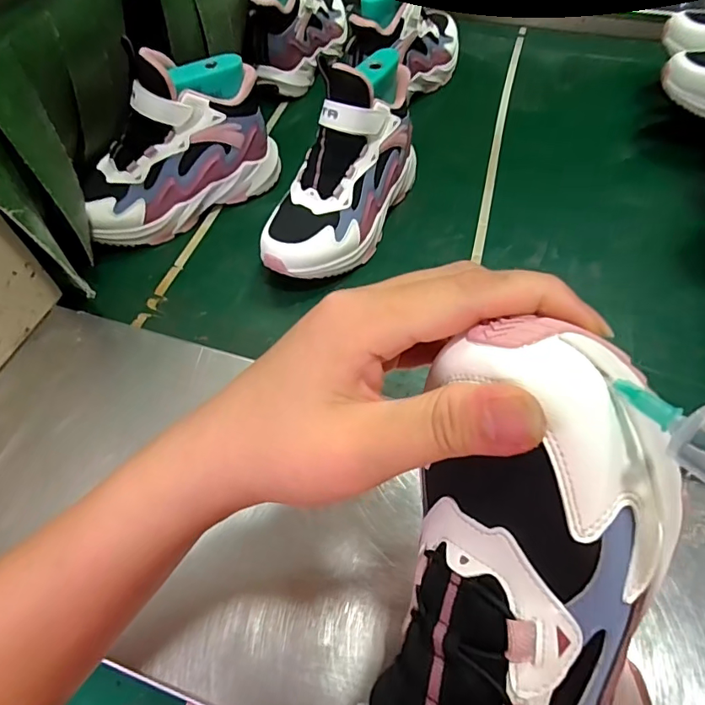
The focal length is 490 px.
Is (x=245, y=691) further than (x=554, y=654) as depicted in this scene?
Yes

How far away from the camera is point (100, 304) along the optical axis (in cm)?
50.6

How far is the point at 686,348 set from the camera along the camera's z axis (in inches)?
18.29

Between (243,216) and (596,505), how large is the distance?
53.6 centimetres

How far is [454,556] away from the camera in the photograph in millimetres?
173

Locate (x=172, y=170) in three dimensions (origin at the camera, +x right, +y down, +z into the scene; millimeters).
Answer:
(-194, -196, 533)

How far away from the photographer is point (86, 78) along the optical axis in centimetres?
46.4

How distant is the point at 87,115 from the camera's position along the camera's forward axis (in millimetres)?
496

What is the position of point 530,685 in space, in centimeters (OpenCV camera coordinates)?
(5.5, 10.3, 15.2)

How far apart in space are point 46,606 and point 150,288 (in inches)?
15.15

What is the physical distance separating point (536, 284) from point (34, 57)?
1.484ft

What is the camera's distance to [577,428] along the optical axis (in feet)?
0.460

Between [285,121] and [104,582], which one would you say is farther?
[285,121]

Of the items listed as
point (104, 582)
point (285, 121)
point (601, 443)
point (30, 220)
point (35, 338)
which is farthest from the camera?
point (285, 121)

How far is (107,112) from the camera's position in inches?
21.18

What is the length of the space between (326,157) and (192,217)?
0.580ft

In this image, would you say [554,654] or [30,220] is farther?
[30,220]

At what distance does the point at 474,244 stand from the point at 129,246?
388 millimetres

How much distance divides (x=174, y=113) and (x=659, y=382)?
529 mm

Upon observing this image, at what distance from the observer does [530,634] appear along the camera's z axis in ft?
0.495

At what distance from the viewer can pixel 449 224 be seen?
1.889ft

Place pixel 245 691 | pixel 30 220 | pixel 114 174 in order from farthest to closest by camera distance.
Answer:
1. pixel 114 174
2. pixel 30 220
3. pixel 245 691

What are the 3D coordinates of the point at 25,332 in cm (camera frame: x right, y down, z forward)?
(-30.0, -1.8, 45.4)
